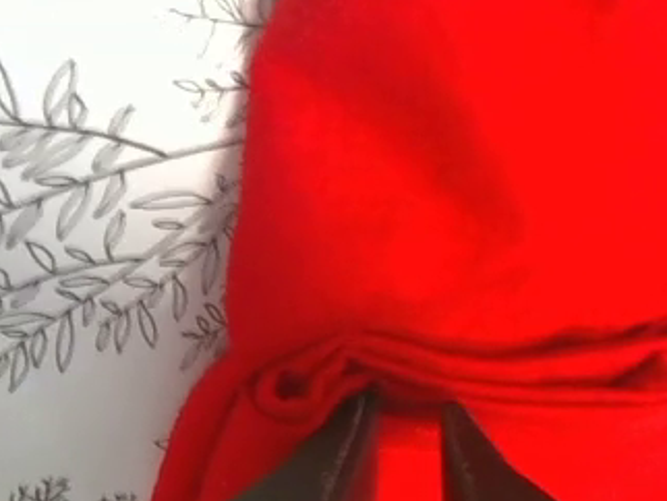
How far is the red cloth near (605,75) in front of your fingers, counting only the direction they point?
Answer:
Around 0.036 m to go.
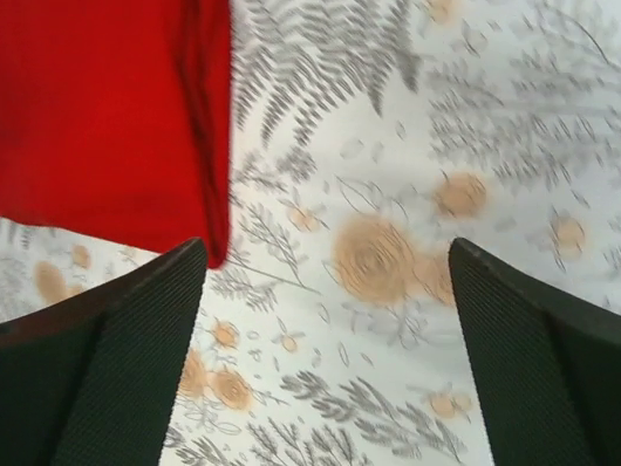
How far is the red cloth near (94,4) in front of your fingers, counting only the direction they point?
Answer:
Around 0.166 m to go.
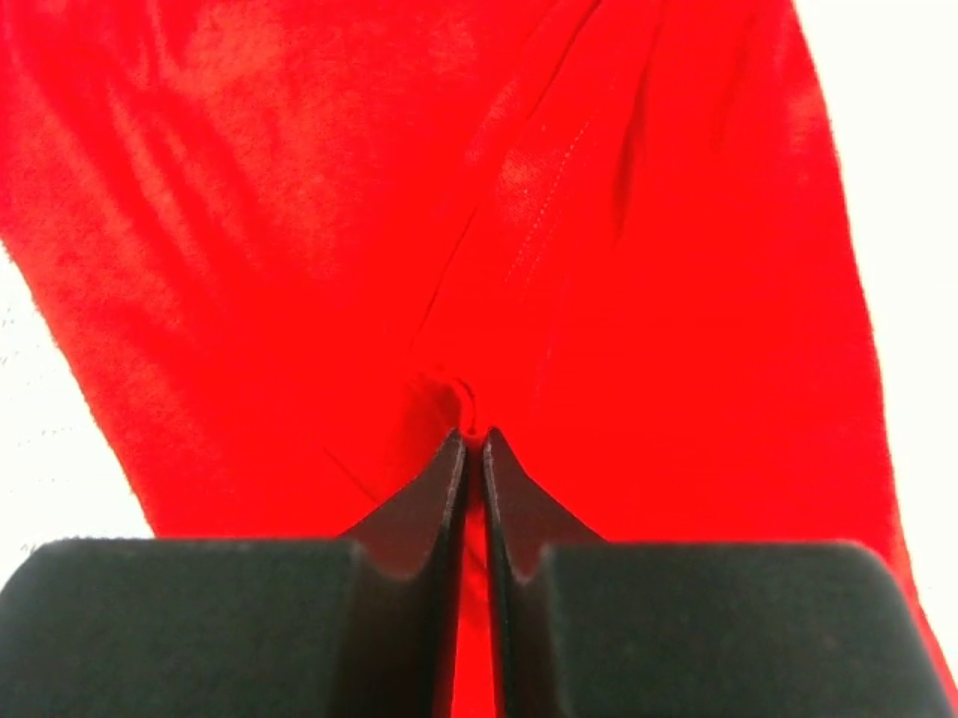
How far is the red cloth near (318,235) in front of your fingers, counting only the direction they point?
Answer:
Around 0.058 m to go.
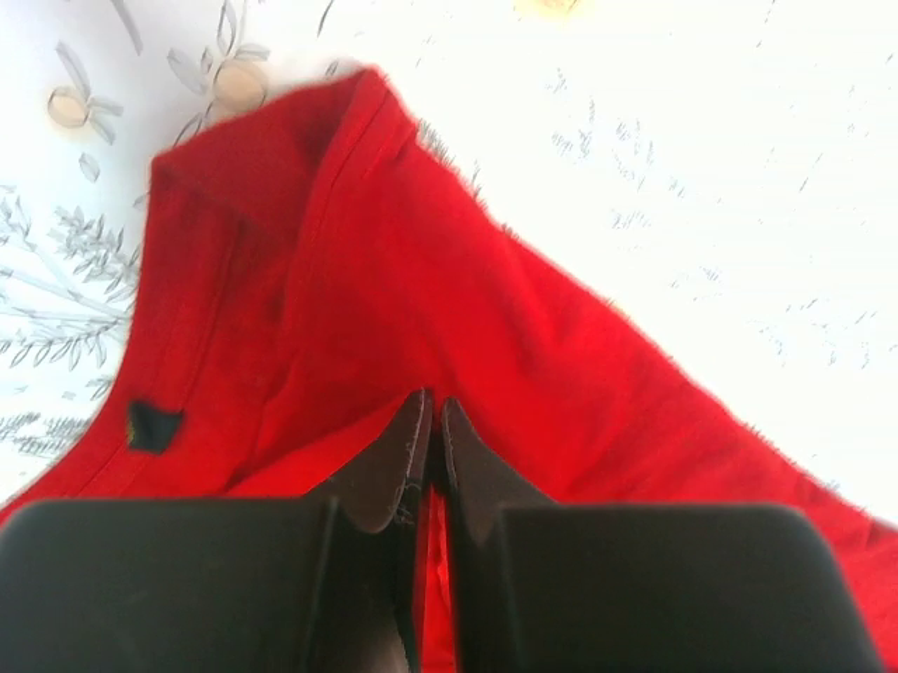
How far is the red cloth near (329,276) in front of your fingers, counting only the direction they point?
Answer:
Around 0.035 m to go.
